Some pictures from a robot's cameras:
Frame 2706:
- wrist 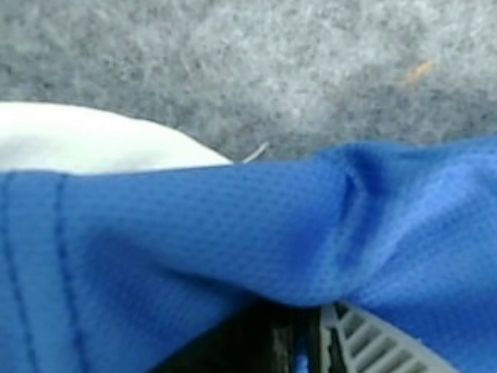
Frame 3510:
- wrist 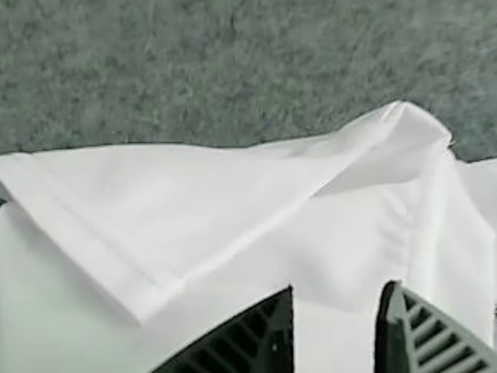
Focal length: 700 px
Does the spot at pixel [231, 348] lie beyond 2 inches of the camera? Yes
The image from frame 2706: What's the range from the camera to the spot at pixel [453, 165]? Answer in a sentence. Seen from the camera, the spot at pixel [453, 165] lies at a depth of 4.1 inches.
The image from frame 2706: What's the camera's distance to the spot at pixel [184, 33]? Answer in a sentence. In camera coordinates, the spot at pixel [184, 33] has a depth of 3.9 inches.
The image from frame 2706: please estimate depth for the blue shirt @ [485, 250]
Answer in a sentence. The blue shirt @ [485, 250] is at a depth of 4.4 inches.
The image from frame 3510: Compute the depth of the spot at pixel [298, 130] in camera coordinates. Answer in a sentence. The picture puts the spot at pixel [298, 130] at a depth of 11.9 inches.
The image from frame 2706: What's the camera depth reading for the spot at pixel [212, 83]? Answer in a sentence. The spot at pixel [212, 83] sits 4.0 inches from the camera.
